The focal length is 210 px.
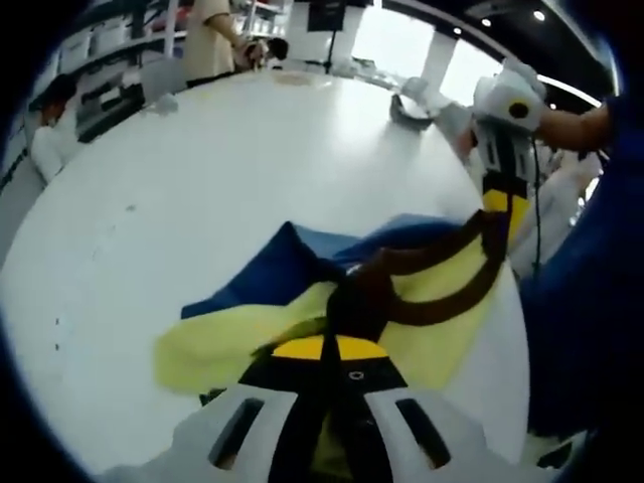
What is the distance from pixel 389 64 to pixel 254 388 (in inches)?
185.89

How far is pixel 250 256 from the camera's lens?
0.686 ft

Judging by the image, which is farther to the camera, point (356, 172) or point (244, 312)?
point (356, 172)

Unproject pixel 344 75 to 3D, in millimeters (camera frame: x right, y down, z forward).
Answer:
(265, -2483, 2505)

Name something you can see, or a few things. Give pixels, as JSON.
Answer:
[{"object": "garment", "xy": [301, 321]}]

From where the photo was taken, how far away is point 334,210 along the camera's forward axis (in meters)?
0.276

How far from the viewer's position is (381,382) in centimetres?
6.5

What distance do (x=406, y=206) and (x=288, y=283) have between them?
0.225 m

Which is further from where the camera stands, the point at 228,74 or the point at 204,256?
the point at 228,74

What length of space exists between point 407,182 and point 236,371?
0.384 m

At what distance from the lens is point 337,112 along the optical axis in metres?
0.581

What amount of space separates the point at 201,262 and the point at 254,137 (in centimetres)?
29.7

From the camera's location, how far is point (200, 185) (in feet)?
0.856

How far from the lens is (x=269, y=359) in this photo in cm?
8.1

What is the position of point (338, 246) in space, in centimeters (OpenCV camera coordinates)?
(1.2, 0.5, 22.2)

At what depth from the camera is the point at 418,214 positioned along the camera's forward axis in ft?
1.023

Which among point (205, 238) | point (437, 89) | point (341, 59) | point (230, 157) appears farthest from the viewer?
point (437, 89)

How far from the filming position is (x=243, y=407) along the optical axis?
49mm
